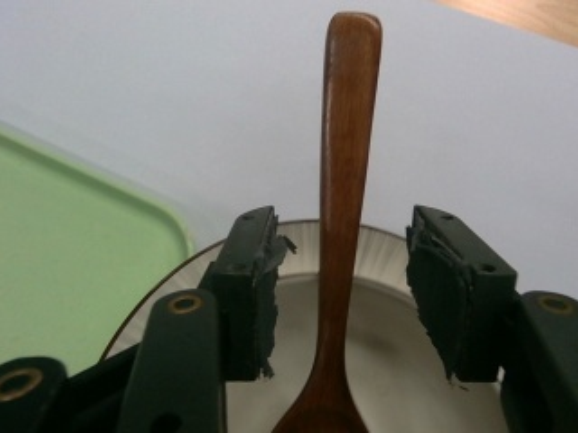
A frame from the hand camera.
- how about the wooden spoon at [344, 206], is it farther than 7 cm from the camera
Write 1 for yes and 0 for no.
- 1
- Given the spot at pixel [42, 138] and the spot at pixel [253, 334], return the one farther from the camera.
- It's the spot at pixel [42, 138].
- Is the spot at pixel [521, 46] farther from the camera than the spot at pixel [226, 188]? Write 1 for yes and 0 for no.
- 1
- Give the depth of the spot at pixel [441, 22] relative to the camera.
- Close to 28.7 cm.
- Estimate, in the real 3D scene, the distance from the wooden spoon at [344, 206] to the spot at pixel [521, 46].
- Close to 27.6 cm.
